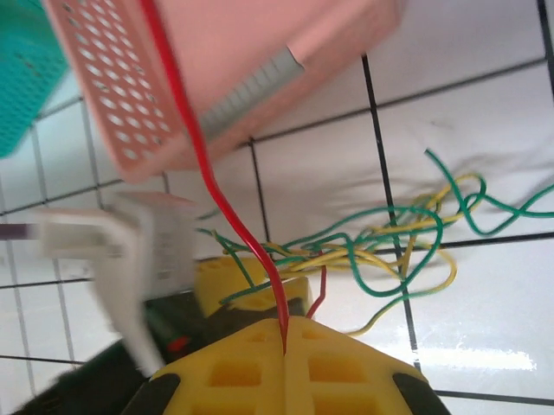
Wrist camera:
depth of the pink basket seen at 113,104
25.7 cm

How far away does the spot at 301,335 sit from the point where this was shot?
7.9 cm

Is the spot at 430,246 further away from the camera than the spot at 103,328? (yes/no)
No

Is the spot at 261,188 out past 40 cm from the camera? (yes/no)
No

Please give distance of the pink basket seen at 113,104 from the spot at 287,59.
15.4 cm

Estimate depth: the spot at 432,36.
21.7 cm

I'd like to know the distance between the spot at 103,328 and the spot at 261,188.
26.1 cm

